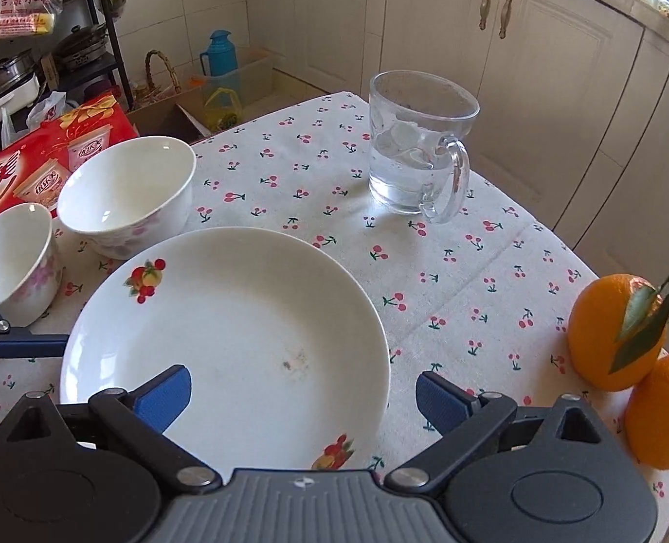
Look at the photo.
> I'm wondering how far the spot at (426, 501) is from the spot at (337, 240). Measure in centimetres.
approx. 23.0 cm
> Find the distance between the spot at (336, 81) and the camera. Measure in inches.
approx. 50.9 in
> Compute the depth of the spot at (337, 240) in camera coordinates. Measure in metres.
approx. 0.269 m
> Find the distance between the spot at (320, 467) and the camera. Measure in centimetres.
approx. 15.6 cm
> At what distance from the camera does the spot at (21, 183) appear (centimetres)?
approx. 35.0 cm
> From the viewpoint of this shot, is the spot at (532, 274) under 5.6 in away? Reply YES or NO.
NO
